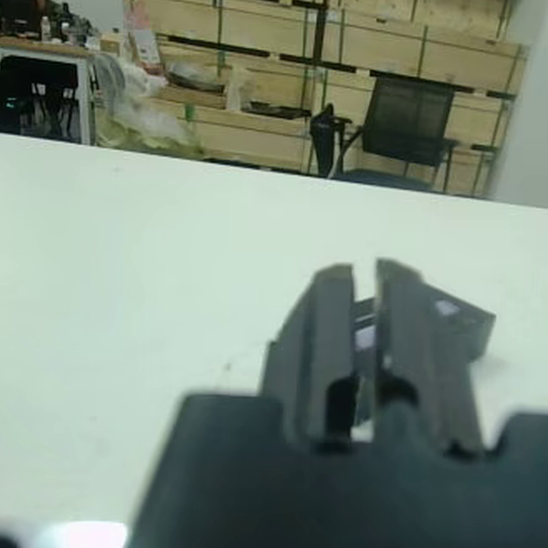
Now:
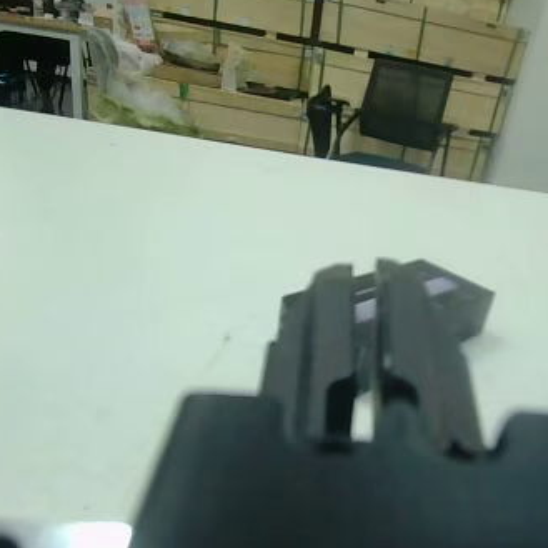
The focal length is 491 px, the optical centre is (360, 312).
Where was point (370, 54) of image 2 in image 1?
[372, 72]
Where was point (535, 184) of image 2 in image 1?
[538, 197]
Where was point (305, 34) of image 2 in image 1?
[308, 54]
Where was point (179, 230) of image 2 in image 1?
[180, 254]
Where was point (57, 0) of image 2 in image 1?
[65, 25]
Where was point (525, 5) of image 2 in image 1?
[524, 21]
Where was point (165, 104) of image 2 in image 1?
[171, 125]
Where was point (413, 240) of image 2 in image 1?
[414, 260]
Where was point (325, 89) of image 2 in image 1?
[328, 107]
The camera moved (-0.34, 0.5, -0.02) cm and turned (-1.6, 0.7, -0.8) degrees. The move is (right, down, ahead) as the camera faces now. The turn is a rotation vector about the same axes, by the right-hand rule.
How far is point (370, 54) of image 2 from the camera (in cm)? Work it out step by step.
In image 1: (372, 72)
Lens distortion: small
Corrected for the turn = (372, 72) rotated by (1.6, -0.7, 0.8) degrees = (370, 55)
Shift in y = 55 - 54 = 1 px, too small to triangulate
Depth: about 232.6 cm
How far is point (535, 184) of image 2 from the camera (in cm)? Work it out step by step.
In image 1: (538, 197)
Lens distortion: small
Corrected for the turn = (538, 197) rotated by (1.6, -0.7, 0.8) degrees = (534, 185)
Shift in x = 534 - 535 = -1 px, too small to triangulate
Depth: about 233.6 cm
